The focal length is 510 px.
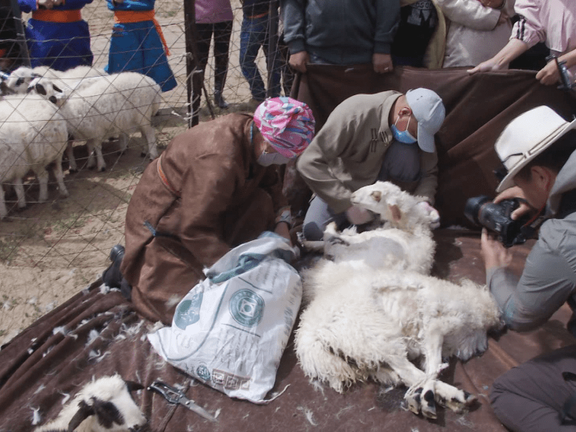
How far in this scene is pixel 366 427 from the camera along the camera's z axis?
248 cm

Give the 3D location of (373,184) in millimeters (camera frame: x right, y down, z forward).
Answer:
(631, -232, 3687)

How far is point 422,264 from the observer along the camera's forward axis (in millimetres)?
3305

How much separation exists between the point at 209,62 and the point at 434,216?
612 cm

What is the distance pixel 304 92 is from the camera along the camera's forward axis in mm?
4254

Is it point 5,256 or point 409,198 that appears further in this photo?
point 5,256

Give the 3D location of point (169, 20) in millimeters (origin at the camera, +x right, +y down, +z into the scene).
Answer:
(-2668, -4409, 11674)

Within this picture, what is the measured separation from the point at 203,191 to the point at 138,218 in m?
0.63

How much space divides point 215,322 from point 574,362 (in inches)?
70.1

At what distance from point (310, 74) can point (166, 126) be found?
11.5 ft

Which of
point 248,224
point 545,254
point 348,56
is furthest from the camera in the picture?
point 348,56

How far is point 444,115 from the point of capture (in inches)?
149

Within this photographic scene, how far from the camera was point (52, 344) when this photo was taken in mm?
3128

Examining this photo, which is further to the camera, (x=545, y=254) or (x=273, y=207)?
(x=273, y=207)

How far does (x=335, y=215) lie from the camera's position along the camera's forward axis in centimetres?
391

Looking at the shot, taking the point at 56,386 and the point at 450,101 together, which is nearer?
the point at 56,386

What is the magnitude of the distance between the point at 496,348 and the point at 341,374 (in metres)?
0.95

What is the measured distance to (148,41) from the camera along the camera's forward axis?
6646 mm

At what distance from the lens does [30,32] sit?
6.48 meters

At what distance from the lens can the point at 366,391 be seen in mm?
2642

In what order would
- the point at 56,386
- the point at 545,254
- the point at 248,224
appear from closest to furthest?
the point at 545,254 → the point at 56,386 → the point at 248,224

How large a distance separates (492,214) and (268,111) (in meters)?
1.41

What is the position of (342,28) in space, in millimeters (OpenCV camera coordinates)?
(441, -1508, 4050)
